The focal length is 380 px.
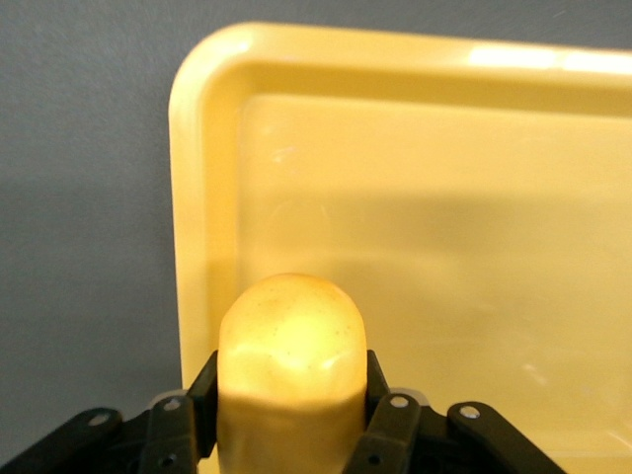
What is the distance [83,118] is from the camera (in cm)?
18.3

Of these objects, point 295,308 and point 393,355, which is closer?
point 295,308

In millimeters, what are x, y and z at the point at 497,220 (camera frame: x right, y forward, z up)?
(98, 209, 11)

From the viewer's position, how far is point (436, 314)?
0.223m

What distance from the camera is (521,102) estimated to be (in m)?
0.185

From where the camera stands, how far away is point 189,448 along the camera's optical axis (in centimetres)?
8.8

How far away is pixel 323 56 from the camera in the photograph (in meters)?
0.154

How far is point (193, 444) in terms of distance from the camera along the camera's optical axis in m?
0.091

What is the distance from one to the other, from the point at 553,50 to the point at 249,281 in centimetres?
17.8

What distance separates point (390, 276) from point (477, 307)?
57 mm

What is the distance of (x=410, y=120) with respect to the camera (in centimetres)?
19.1

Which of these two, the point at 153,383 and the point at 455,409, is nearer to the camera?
the point at 455,409

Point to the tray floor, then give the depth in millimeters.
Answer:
(443, 217), 206 millimeters

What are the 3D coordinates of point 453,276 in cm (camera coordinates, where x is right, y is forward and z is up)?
(7.6, 21.7, -2.0)

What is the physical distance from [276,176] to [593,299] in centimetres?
20.2

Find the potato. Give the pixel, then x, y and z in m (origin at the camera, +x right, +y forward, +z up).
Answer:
(289, 342), at (-0.010, 0.126, -0.033)

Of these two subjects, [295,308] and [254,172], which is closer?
[295,308]

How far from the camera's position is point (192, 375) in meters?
0.191

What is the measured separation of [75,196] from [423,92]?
179 millimetres
